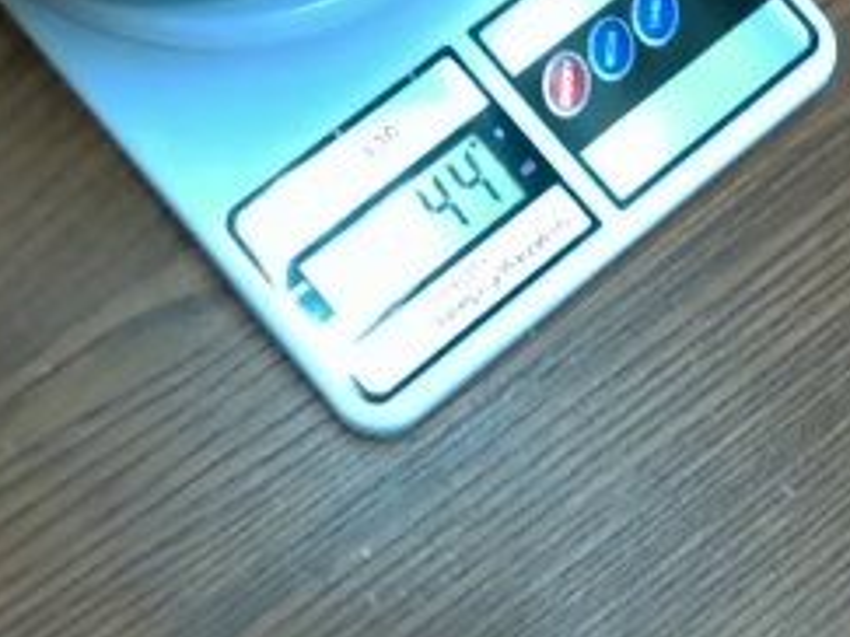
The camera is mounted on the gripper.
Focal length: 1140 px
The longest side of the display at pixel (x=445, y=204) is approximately 2 inches.
